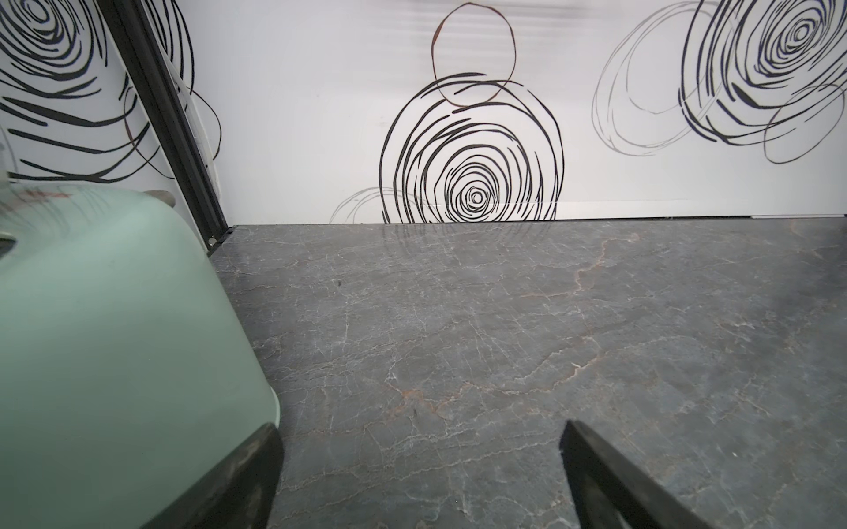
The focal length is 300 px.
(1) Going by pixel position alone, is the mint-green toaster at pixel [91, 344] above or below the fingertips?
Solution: above
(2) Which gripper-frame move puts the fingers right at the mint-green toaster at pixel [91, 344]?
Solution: 114 millimeters left, 20 millimeters up, 18 millimeters forward
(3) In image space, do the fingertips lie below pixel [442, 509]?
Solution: no
